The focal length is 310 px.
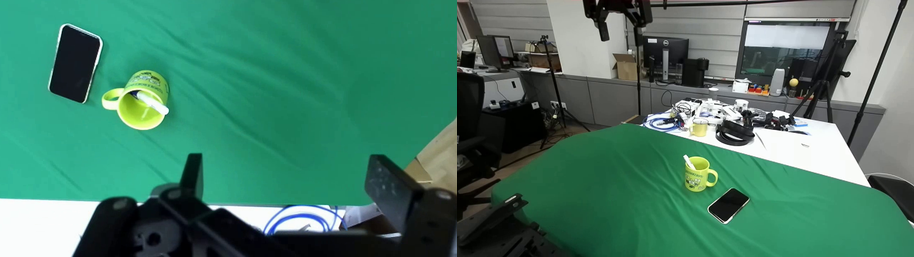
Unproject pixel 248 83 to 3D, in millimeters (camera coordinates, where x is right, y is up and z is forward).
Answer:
(43, 95, 651)

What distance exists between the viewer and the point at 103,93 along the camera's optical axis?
637 mm

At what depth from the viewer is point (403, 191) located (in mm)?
127

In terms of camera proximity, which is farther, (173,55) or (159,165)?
(159,165)

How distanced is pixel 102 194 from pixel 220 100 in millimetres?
402

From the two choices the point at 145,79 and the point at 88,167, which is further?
the point at 88,167

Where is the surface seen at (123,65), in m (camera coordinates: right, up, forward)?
(-0.208, 0.126, 0.610)

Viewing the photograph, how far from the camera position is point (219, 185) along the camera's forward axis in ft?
2.608

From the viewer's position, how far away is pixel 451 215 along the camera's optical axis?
0.100m

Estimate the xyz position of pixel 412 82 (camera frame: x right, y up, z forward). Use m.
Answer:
(0.406, 0.101, 0.676)

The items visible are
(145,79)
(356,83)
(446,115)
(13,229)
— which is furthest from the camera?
(13,229)

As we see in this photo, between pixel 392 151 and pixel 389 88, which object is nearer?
pixel 389 88

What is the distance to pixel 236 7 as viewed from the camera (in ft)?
1.870

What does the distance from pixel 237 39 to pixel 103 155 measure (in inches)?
16.06

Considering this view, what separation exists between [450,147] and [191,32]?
1.843 meters

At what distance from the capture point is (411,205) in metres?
0.123

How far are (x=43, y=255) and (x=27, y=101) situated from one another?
518mm

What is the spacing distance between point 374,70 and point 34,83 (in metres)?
0.706

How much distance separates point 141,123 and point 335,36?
42.2 centimetres

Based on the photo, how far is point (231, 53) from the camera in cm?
61.4

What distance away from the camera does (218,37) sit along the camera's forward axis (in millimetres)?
597

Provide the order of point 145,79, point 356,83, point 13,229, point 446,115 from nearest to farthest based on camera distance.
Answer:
point 145,79 < point 356,83 < point 446,115 < point 13,229

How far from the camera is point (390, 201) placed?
136 mm
